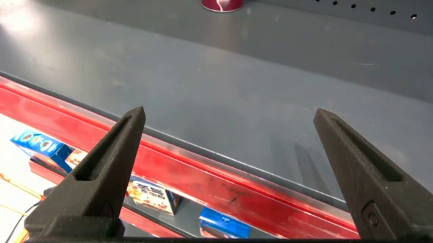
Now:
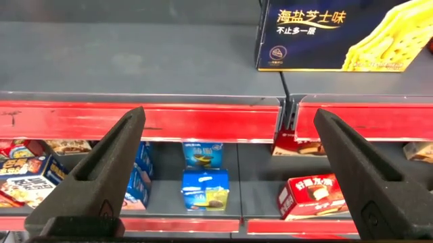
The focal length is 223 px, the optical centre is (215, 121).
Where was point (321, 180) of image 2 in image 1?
out of view
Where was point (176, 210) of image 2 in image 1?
out of view
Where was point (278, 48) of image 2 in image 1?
out of view
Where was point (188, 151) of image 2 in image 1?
hidden
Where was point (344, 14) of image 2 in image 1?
out of view
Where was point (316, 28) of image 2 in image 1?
out of view
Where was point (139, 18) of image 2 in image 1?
[371, 66]
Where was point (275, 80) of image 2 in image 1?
out of view
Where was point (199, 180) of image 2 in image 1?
out of view
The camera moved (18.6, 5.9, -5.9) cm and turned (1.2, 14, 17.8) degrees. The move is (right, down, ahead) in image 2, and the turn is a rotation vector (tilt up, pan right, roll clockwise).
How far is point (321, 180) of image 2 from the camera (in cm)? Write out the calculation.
Match in image 1: out of view, so can't triangulate
Estimated depth ≈ 47.6 cm
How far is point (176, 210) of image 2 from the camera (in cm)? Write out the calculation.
Match in image 1: out of view, so can't triangulate
Estimated depth ≈ 52.8 cm
